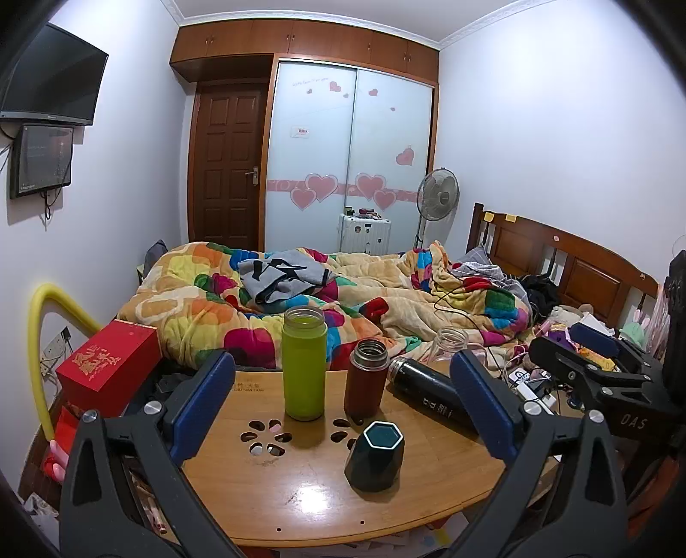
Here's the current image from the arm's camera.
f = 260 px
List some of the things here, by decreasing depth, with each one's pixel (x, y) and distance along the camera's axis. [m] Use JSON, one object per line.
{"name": "electric fan", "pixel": [438, 193], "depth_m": 1.853}
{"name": "colorful blanket", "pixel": [197, 300], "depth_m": 0.668}
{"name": "clear glass jar", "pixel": [447, 341], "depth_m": 0.443}
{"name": "black thermos bottle", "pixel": [433, 389], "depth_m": 0.393}
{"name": "brown bottle", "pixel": [367, 372], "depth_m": 0.353}
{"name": "green bottle", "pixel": [304, 339], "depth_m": 0.321}
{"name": "dark green faceted cup", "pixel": [374, 462], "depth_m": 0.244}

